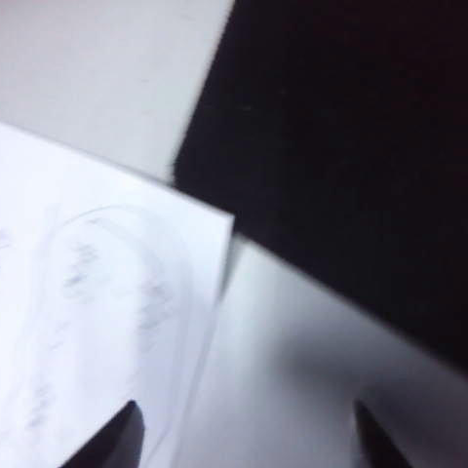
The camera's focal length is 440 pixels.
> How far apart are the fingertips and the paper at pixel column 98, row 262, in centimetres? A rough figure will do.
8
